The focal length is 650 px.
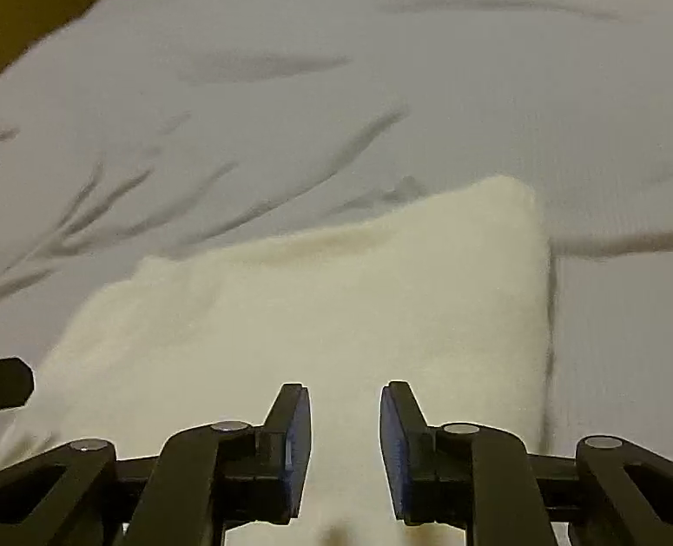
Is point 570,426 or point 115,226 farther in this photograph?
point 115,226

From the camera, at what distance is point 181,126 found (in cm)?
62.7

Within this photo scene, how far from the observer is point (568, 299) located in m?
0.314

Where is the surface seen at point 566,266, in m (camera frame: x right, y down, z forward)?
(0.125, -0.003, 0.338)

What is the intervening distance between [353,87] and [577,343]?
367 millimetres

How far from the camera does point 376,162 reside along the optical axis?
479mm

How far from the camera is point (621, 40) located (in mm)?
495

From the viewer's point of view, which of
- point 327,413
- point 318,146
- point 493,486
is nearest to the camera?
point 493,486

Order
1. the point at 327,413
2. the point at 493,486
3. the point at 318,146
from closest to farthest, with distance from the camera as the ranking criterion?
1. the point at 493,486
2. the point at 327,413
3. the point at 318,146

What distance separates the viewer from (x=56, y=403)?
0.858 ft

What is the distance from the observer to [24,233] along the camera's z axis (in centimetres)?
56.1

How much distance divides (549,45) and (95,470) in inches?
21.25

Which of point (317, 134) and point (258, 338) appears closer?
point (258, 338)

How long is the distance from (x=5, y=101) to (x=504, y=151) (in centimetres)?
77.5

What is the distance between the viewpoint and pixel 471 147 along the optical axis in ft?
1.500

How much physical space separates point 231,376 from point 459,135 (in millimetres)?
296

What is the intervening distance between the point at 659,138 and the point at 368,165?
0.213m

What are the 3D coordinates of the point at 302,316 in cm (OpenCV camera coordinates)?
(-1.4, 1.8, 27.5)

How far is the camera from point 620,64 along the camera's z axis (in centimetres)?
47.2

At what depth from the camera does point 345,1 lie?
73.0 cm

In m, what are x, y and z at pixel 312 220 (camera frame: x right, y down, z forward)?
(-0.017, -0.037, 0.454)

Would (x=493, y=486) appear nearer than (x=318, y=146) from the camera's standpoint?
Yes

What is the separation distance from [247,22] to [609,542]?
2.598 ft
